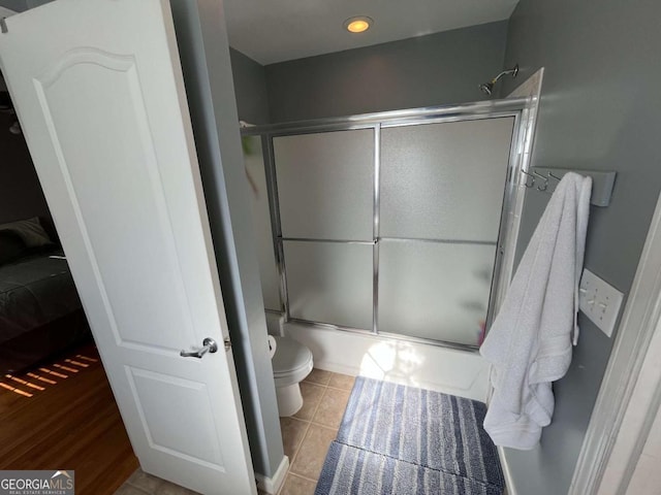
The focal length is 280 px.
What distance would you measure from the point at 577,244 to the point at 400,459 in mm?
1412

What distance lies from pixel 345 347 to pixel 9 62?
86.6 inches

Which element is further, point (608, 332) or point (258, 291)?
point (258, 291)

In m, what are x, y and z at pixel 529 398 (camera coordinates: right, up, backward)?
(0.67, -0.51, -0.94)

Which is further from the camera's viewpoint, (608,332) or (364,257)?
(364,257)

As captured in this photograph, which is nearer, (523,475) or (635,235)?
(635,235)

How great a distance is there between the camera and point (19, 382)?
214 centimetres

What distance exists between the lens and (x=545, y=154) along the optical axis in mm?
1135

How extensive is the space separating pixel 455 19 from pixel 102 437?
337 cm

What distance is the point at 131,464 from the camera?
1.53 meters

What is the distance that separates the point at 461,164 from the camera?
5.29ft

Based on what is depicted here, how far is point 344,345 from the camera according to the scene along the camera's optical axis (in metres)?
2.16

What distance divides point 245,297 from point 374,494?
1.19m

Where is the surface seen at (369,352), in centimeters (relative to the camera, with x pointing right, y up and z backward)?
(29, -80, -211)

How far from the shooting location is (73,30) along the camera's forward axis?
2.60 ft

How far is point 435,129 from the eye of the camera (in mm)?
1601

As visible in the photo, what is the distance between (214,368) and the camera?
1028 mm

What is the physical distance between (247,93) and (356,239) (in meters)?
1.42

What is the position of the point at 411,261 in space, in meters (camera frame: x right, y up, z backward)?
(0.55, -0.10, -1.89)

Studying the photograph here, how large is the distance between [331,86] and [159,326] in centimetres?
208

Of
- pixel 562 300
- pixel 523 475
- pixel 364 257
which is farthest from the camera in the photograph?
pixel 364 257

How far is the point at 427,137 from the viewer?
5.34 feet

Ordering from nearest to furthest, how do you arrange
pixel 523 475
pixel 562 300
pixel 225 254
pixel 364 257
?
pixel 562 300 → pixel 225 254 → pixel 523 475 → pixel 364 257
